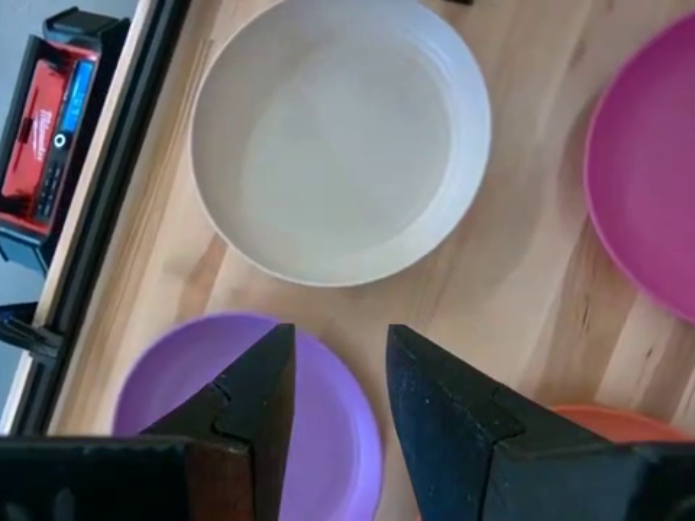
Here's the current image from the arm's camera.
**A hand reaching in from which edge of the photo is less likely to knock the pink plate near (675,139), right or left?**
Left.

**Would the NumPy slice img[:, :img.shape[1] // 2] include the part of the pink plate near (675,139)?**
No.

